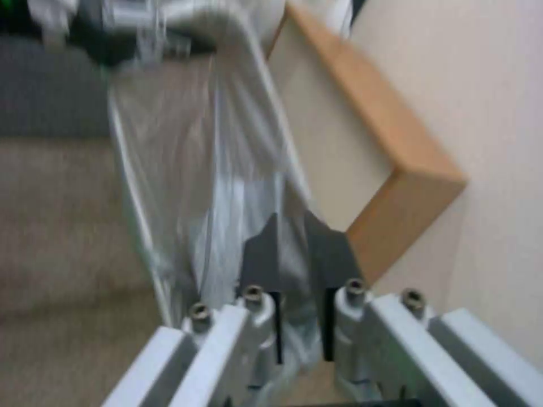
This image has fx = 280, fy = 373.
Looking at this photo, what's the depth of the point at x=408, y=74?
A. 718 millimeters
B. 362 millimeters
A. 718 millimeters
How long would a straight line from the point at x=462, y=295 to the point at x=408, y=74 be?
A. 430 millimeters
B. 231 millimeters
A. 430 millimeters
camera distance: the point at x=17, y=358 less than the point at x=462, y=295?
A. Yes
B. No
A. Yes
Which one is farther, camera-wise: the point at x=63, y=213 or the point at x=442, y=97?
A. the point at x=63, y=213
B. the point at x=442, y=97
B. the point at x=442, y=97
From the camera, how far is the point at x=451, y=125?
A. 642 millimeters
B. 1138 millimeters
A. 642 millimeters
